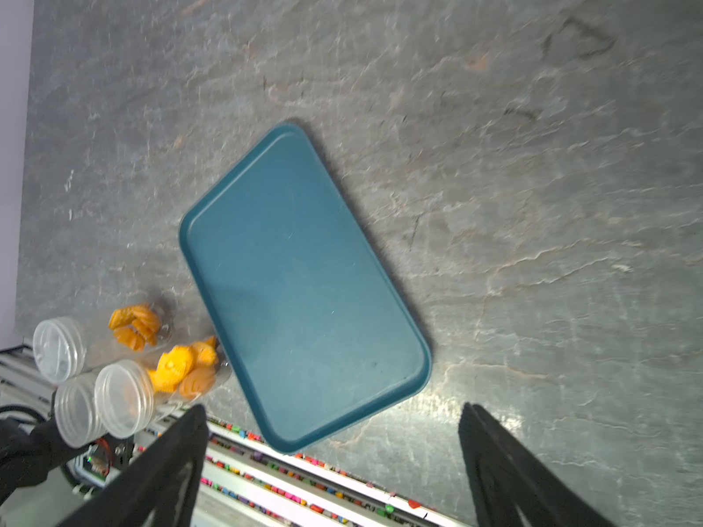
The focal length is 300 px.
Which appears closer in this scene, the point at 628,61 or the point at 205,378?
the point at 628,61

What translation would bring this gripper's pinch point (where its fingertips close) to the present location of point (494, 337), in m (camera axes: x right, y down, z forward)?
(0.135, 0.014, 0.183)

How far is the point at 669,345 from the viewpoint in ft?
0.800

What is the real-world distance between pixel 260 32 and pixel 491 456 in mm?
443

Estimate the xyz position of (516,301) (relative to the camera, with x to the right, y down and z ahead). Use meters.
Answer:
(0.146, 0.031, 0.274)

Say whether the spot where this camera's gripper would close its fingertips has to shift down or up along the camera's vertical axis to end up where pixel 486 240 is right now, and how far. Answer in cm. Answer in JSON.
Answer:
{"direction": "up", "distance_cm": 6.9}

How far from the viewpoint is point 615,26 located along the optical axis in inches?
9.81

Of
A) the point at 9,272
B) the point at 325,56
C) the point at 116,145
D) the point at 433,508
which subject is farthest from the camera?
the point at 9,272

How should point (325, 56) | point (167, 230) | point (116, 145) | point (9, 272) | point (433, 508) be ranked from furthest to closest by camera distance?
point (9, 272) > point (116, 145) > point (167, 230) > point (325, 56) > point (433, 508)

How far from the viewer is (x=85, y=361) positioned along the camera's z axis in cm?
30.8

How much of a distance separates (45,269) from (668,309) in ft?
2.784

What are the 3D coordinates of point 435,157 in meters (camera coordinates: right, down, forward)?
(0.081, -0.097, 0.292)

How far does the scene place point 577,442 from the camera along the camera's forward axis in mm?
263

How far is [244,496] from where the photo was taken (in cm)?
37.3

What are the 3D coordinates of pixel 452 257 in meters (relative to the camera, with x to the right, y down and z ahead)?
(0.095, -0.006, 0.289)

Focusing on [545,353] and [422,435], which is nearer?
[545,353]

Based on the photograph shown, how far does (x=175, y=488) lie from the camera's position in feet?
0.267

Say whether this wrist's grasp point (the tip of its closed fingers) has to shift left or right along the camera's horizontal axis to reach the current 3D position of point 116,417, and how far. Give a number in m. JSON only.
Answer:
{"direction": "left", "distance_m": 0.220}

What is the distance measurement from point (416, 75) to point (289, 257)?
222mm

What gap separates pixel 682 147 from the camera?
23.9 centimetres

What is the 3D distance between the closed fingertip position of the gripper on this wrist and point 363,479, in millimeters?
281

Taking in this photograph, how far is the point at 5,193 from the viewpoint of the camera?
1.690ft

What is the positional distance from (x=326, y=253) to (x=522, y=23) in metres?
0.267

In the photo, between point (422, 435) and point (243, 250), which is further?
point (243, 250)

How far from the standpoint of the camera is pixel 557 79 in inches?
10.31

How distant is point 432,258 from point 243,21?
1.190 feet

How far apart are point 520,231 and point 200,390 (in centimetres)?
37.0
